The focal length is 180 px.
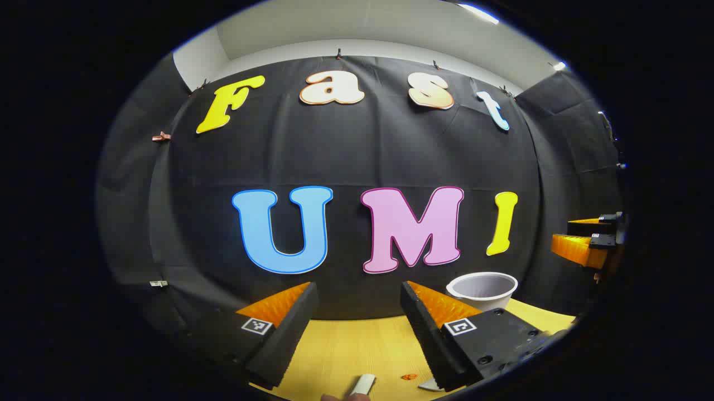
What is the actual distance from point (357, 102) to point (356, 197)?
0.337 meters

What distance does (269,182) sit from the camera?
1.492 ft

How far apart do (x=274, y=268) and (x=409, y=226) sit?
1.367 ft

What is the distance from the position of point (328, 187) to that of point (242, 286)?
513 mm

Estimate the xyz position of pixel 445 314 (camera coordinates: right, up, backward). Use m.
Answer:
(0.050, -0.072, -0.073)

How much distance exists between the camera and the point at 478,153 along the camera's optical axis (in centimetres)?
47.8

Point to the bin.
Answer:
(483, 289)

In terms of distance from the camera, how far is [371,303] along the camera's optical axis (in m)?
0.507

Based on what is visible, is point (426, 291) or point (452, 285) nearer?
point (426, 291)

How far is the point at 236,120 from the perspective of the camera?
0.438 m

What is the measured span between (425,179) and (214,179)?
2.160 feet

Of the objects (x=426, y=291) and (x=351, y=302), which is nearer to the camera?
(x=426, y=291)

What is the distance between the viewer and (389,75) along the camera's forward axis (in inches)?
18.54

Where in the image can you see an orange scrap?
[410, 377]

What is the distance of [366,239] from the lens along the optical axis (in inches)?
18.54

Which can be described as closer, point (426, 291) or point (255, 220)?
point (426, 291)

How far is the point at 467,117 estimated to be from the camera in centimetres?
47.8

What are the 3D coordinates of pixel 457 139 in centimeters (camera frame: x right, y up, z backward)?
(32.8, 23.6, -47.6)

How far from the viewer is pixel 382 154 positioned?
0.468 metres
